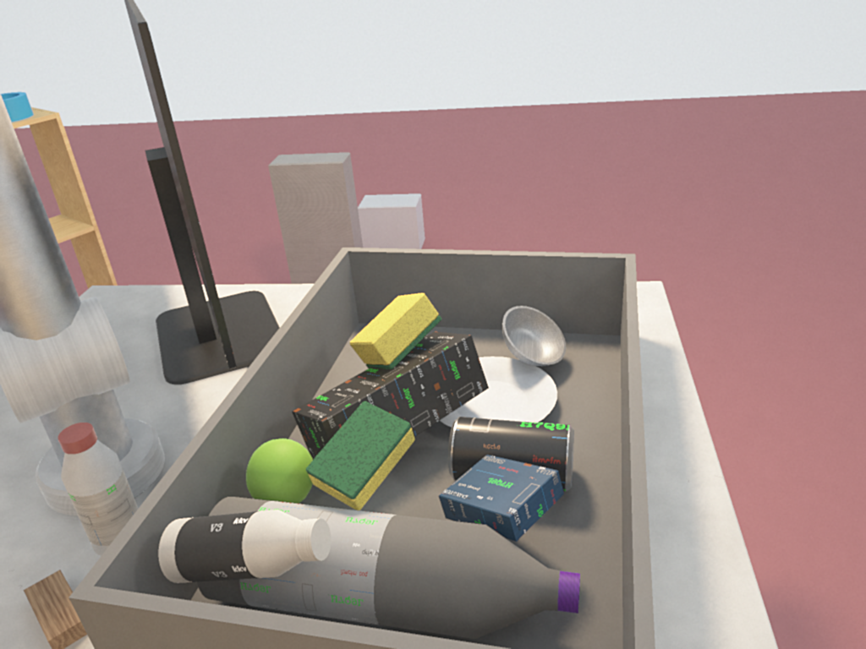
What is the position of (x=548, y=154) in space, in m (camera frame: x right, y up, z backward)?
(0.630, 0.930, -3.855)

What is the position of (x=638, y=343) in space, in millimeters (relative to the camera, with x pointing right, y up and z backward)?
(212, -20, -730)

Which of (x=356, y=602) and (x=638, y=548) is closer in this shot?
(x=638, y=548)

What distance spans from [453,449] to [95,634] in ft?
1.123

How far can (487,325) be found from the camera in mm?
1002

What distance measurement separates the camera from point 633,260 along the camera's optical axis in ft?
2.939

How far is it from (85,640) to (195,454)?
18.1 centimetres

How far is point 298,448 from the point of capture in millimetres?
664

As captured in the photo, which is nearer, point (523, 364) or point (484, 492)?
point (484, 492)

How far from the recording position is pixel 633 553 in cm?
49.8

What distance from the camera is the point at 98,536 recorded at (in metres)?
0.677

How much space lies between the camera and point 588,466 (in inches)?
29.36

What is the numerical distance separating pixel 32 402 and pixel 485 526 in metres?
0.445

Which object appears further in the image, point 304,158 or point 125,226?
point 125,226

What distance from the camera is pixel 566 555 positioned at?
647mm

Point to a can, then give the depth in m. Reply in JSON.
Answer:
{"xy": [512, 444], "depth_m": 0.694}

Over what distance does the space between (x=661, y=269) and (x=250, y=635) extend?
2.345m

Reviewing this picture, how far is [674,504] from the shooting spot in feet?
2.278

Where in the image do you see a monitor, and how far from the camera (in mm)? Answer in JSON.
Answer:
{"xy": [239, 309], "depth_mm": 1099}
